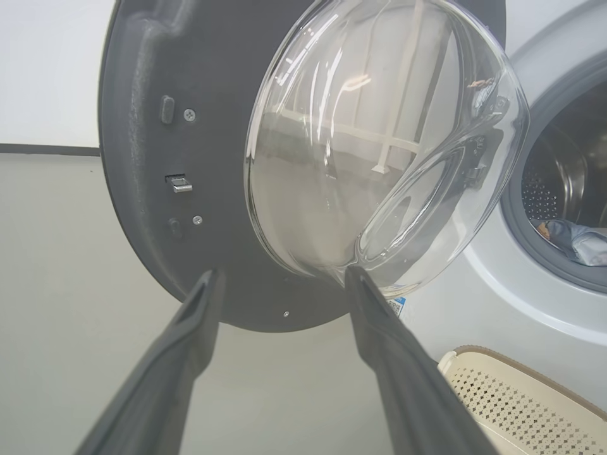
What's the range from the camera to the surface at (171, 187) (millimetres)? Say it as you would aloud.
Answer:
Two hundred thirty-one millimetres
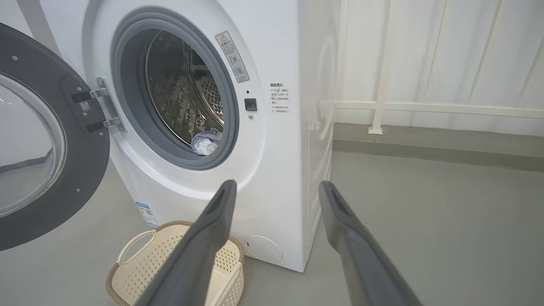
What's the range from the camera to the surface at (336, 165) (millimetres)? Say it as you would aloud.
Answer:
One thousand eighty-seven millimetres
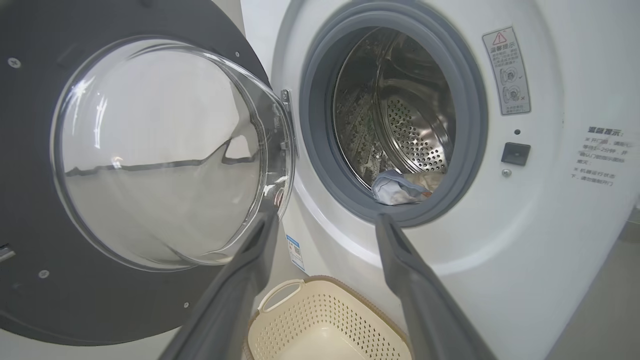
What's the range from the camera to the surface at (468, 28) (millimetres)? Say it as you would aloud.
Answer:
Two hundred forty-four millimetres
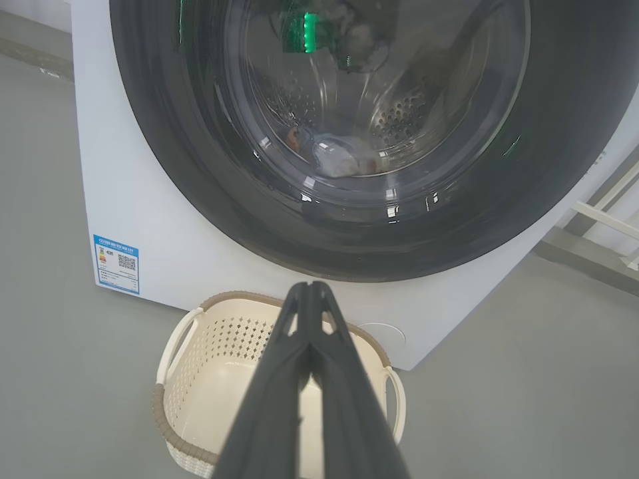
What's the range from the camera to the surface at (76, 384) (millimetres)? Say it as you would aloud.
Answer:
Four hundred twenty-four millimetres
